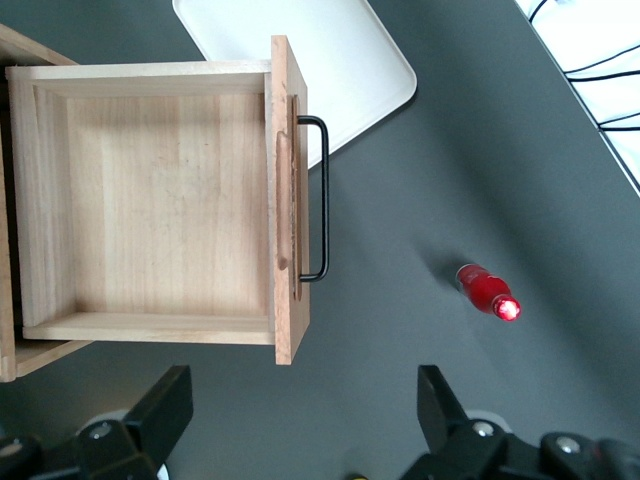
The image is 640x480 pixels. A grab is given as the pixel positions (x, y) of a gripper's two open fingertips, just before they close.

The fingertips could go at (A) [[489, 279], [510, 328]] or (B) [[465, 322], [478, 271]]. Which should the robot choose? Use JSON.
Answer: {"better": "A", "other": "misses"}

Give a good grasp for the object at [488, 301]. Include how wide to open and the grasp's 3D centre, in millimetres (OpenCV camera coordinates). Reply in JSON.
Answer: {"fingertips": [[484, 317], [510, 285]], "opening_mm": 50, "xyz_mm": [213, 76, 474]}

